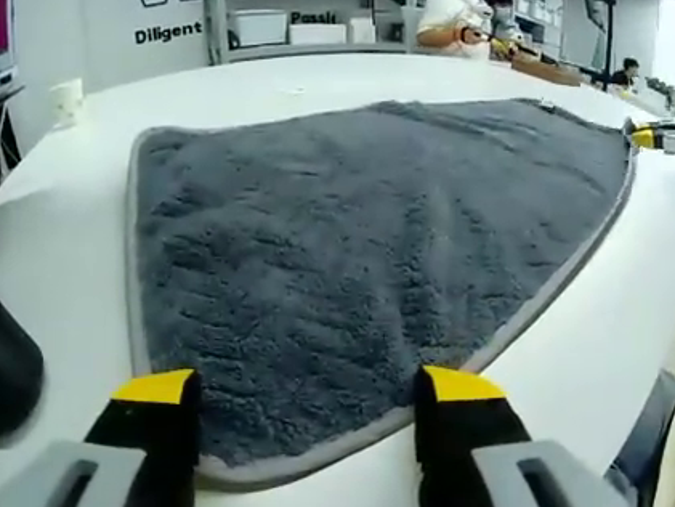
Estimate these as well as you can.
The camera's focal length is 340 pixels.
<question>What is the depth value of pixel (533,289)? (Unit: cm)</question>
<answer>Pixel (533,289) lies at roughly 16.3 cm from the camera.</answer>
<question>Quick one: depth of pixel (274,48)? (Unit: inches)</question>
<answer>Pixel (274,48) lies at roughly 78.2 in from the camera.</answer>
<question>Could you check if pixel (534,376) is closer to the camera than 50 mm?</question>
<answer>No</answer>
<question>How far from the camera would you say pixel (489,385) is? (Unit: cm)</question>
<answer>Measured from the camera, pixel (489,385) is 10.0 cm away.</answer>
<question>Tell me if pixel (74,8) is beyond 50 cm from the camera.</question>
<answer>Yes</answer>
